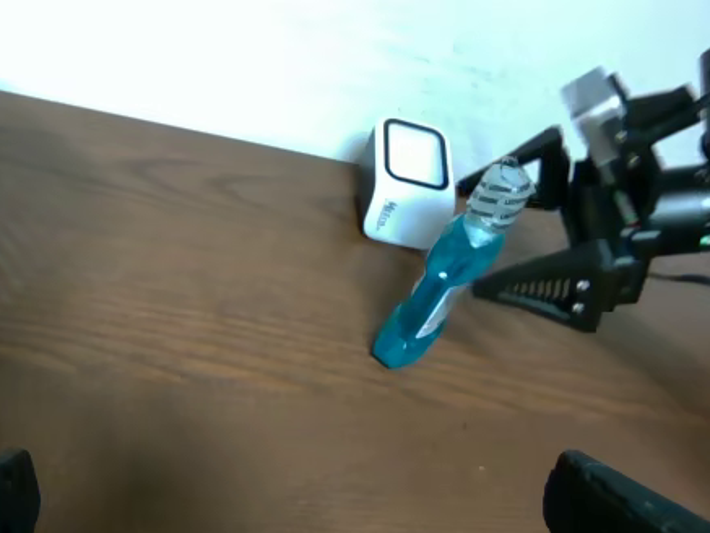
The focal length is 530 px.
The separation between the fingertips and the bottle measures 29.2cm.
